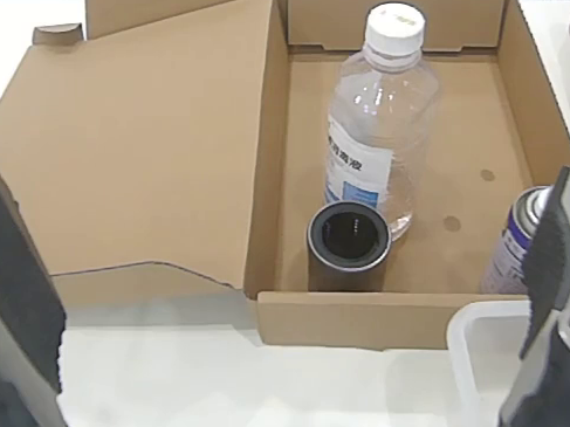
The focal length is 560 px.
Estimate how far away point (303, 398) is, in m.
0.345
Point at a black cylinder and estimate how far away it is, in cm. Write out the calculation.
Pixel: (345, 247)
Edges: (349, 201), (349, 291)
Size in pixels = 291 - 201 = 90 px
Actual size ≈ 5.5 cm
Distance = focal length · actual size / size in pixels = 560 · 5.5 / 90 = 34.2 cm
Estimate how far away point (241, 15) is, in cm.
51.0
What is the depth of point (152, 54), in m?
0.516
